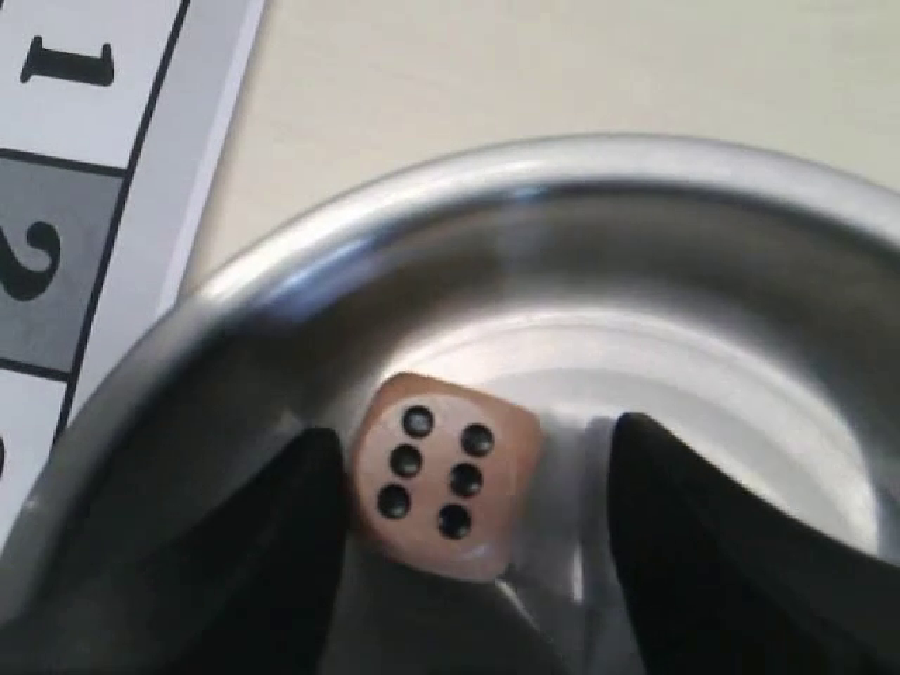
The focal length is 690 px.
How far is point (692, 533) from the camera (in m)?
0.082
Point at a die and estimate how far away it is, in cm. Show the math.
Position in the image: (443, 477)
Opposite edges: (412, 566), (464, 388)
Size in the image = √((464 − 412)² + (566 − 388)²) = 185 px
True size ≈ 2.9 cm
Distance from the camera = focal length × true size ÷ size in the image = 690 × 2.9 ÷ 185 = 10.8 cm
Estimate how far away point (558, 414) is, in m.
0.137
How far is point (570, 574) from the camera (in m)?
0.129
